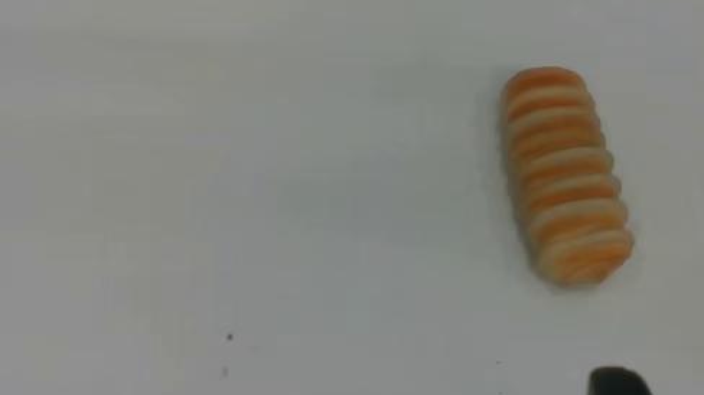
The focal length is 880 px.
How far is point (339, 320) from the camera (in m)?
0.514
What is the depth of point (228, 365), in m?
0.495
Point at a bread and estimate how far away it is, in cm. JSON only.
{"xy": [566, 173], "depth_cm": 52.5}
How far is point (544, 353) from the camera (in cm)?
51.8
